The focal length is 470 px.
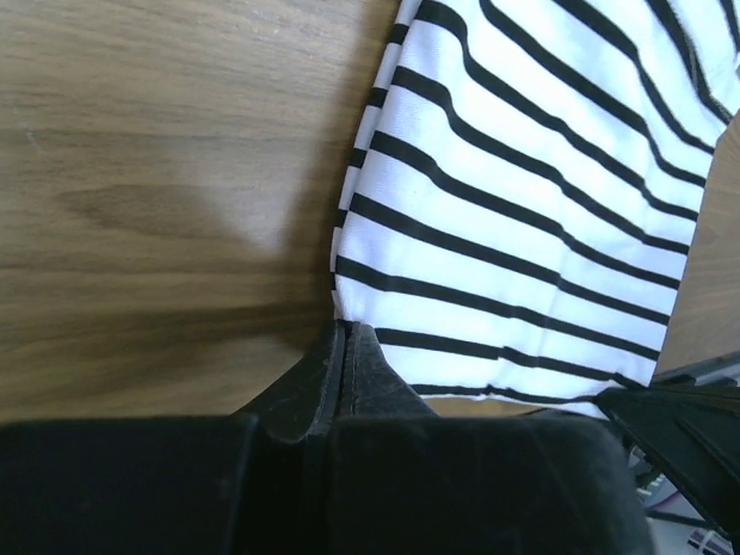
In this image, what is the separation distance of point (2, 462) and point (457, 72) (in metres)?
0.15

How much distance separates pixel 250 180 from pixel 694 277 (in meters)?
0.34

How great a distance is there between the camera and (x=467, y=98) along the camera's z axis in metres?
0.15

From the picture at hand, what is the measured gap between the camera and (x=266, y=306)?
0.15 metres

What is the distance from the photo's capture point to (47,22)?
0.10 metres

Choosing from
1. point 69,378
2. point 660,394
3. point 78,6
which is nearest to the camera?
point 78,6

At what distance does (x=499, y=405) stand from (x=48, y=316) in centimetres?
19.9

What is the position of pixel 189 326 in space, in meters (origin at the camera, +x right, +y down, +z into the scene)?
(-0.055, 0.015, 0.141)

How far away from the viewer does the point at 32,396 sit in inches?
4.86

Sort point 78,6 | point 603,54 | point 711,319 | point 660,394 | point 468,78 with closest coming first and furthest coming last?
point 78,6
point 468,78
point 603,54
point 660,394
point 711,319

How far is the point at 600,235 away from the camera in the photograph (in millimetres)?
218

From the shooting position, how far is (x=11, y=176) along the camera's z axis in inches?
4.10

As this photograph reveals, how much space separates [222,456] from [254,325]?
12.2 centimetres

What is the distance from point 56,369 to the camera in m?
0.12

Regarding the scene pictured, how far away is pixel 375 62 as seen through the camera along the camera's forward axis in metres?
0.14

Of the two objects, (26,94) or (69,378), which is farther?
(69,378)

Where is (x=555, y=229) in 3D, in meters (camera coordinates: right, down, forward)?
(0.077, -0.020, 0.194)

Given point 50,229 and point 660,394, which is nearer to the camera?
point 50,229

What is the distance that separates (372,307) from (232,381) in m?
0.05

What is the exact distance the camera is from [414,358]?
6.75 inches

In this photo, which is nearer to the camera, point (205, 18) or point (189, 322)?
point (205, 18)

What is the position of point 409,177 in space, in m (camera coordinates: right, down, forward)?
(0.012, -0.031, 0.147)

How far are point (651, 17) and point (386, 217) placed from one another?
0.14 meters
